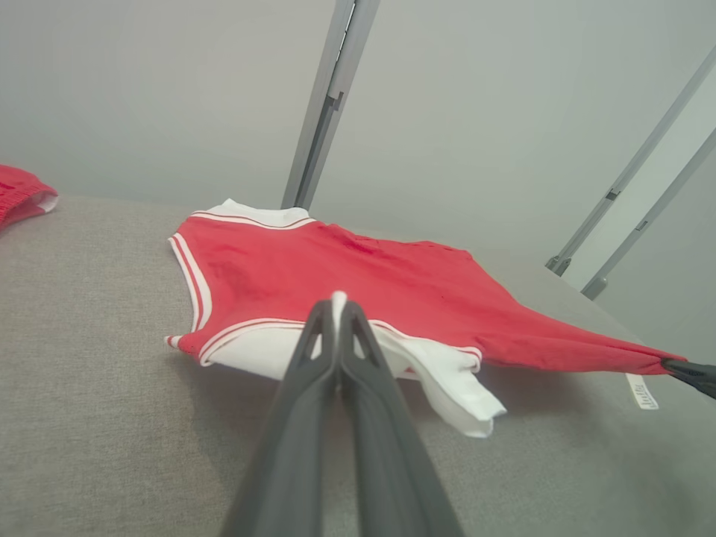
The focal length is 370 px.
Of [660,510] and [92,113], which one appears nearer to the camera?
[660,510]

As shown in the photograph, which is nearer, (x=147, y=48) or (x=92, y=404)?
(x=92, y=404)

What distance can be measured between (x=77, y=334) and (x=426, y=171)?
2.567ft

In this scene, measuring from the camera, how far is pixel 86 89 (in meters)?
0.525

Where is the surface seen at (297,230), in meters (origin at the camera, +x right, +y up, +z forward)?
(-0.072, 0.045, 0.441)

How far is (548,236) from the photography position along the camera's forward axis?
3.969 ft

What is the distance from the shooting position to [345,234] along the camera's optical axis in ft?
1.491

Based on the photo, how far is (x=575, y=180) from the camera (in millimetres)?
1094

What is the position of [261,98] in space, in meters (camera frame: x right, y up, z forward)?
(-0.168, 0.295, 0.639)

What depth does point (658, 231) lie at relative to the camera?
1.111 metres

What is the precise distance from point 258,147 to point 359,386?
0.687 m

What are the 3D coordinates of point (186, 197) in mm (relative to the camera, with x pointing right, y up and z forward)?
(-324, 134, 683)

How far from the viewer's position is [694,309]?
102.0 cm

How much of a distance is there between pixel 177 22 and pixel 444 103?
0.514 m

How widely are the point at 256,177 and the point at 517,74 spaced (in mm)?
602

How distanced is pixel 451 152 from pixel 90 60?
2.300 feet

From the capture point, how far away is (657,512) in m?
0.308

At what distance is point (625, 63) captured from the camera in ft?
2.961

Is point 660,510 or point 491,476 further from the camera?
point 660,510

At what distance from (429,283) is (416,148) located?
1.651 ft

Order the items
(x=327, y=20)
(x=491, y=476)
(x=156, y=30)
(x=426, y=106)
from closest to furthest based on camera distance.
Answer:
1. (x=491, y=476)
2. (x=156, y=30)
3. (x=327, y=20)
4. (x=426, y=106)

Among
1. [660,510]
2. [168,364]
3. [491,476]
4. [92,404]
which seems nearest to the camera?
[92,404]

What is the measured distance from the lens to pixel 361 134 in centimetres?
76.0
